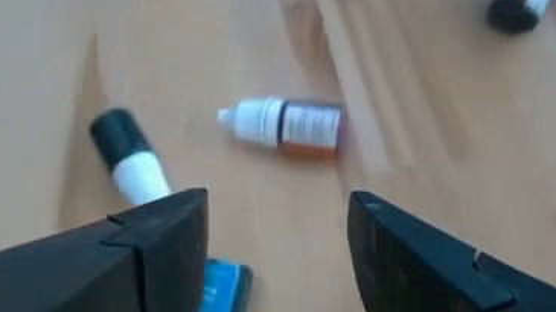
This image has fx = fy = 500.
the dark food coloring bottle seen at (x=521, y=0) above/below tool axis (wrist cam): up 1.4 in
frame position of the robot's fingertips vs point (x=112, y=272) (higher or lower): higher
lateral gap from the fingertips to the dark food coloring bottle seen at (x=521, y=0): right 3.7 in
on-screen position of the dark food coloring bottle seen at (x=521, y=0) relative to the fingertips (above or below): above
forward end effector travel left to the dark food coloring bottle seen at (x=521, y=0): 3.7 in
